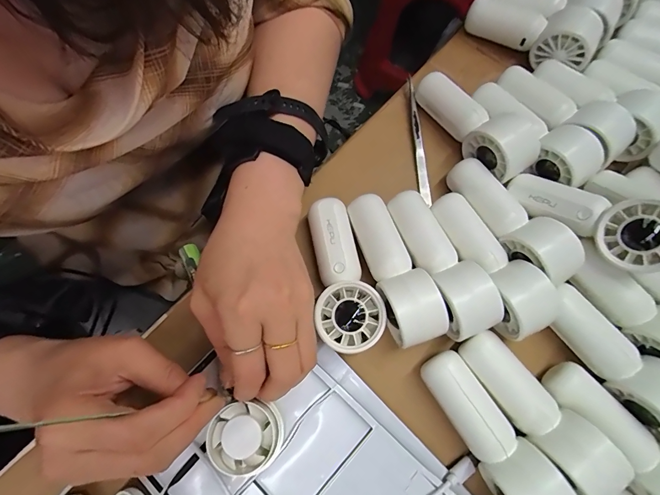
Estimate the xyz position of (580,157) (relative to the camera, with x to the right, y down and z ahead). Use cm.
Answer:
(19.4, -7.0, 27.5)

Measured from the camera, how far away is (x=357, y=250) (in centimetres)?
25.9

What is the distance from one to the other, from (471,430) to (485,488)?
5.0 centimetres

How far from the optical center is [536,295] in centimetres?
22.2

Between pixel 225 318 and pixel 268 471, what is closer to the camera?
pixel 225 318

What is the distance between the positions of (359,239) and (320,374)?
0.326 feet

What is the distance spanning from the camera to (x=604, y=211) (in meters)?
0.234

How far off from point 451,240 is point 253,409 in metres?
0.176

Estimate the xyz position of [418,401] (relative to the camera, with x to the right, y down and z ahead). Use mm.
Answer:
(63, 109, 250)

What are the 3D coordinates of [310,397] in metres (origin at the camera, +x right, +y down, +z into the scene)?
(-0.014, 0.103, 0.244)

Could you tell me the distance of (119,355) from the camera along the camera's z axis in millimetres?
200

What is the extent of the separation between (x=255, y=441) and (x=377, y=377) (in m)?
0.092

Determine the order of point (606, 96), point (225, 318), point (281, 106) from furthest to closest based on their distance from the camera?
point (606, 96) → point (281, 106) → point (225, 318)

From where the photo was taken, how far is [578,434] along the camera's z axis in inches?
8.21

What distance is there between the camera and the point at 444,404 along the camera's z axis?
0.230 m

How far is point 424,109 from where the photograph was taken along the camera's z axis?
30.6 cm

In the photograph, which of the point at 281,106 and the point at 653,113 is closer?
the point at 281,106

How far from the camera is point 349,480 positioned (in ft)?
0.744

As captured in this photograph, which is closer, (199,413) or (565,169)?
(199,413)

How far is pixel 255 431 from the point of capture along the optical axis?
0.709ft

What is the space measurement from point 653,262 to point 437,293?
0.136m

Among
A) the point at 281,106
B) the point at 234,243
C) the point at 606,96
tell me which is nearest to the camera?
the point at 234,243

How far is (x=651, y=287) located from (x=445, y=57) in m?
0.262
